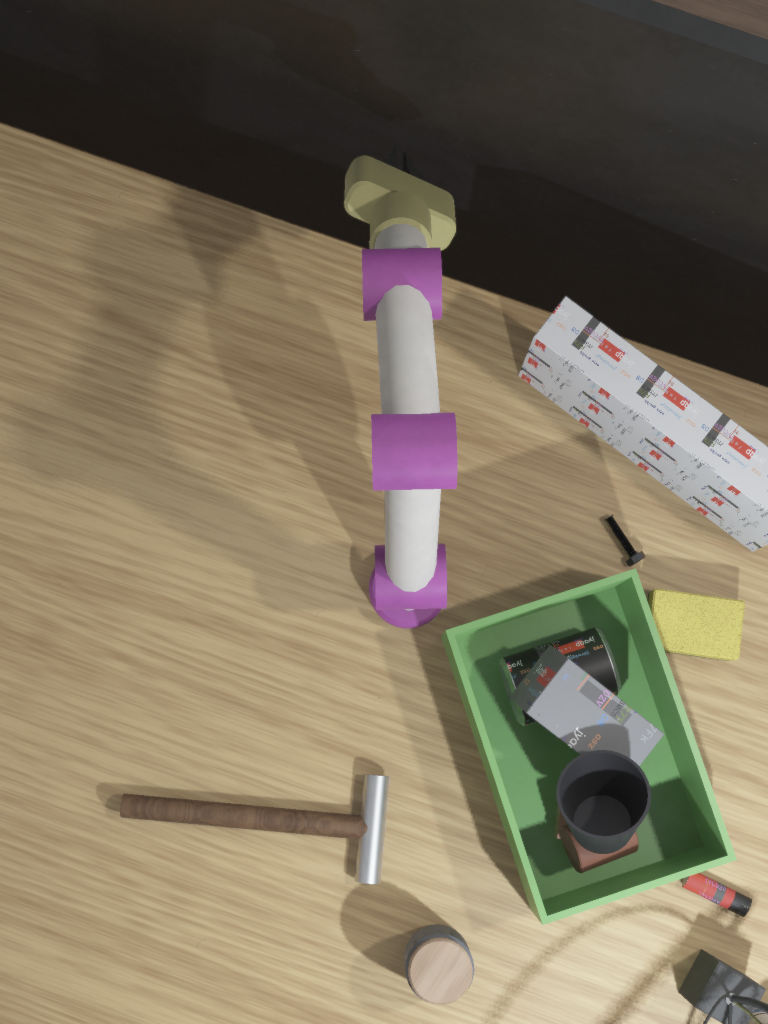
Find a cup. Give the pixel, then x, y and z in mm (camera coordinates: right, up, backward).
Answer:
(603,799), at (219, -287, -1599)

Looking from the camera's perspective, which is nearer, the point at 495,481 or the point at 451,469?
the point at 451,469

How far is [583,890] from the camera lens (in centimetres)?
164.6

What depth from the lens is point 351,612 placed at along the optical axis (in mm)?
1713

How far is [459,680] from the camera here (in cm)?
162.9

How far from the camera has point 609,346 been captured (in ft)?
5.143

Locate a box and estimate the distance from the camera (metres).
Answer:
(583, 709), 1.565 metres

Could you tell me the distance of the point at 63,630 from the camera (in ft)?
5.611

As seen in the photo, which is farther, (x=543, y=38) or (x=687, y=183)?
(x=687, y=183)

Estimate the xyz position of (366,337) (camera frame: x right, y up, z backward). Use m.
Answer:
(-0.019, 0.191, -1.753)

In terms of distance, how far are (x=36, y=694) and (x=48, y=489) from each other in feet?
0.721

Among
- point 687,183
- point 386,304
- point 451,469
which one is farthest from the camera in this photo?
point 687,183

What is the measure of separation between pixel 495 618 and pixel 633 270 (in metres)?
0.493

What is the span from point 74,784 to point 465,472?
0.531 metres

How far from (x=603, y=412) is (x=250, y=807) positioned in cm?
54.7

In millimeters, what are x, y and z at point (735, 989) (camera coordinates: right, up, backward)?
(345, -468, -1573)

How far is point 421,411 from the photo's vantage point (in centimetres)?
130.6

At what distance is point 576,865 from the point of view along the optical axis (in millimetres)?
1617

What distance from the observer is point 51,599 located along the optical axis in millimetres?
1715
